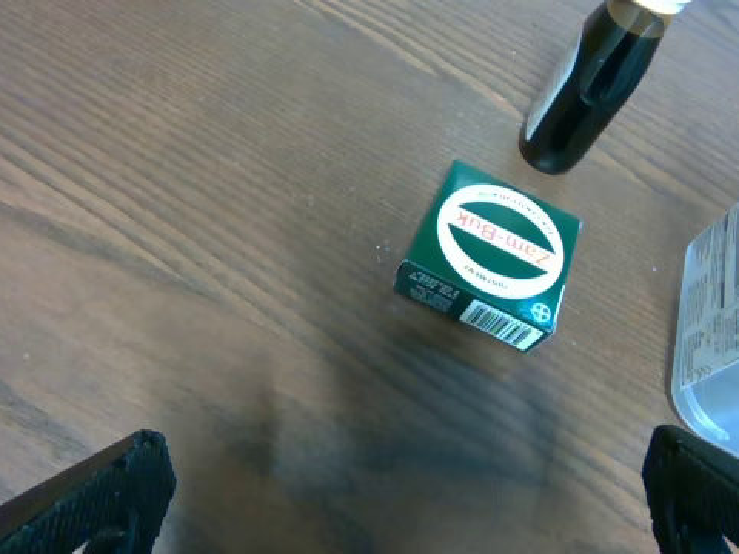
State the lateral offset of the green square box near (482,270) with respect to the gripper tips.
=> Maybe 3.5 centimetres right.
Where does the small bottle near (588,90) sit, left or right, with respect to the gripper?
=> Looks like right.
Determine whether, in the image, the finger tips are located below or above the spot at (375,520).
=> The finger tips appear above the spot at (375,520) in the image.
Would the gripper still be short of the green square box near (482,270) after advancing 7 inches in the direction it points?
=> no
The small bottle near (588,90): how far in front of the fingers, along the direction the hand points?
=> 16.7 centimetres more.
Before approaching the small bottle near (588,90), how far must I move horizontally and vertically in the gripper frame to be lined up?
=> Shift 8.7 centimetres right and 5.0 centimetres up.
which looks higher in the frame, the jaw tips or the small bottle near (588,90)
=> The small bottle near (588,90) is higher in the frame.
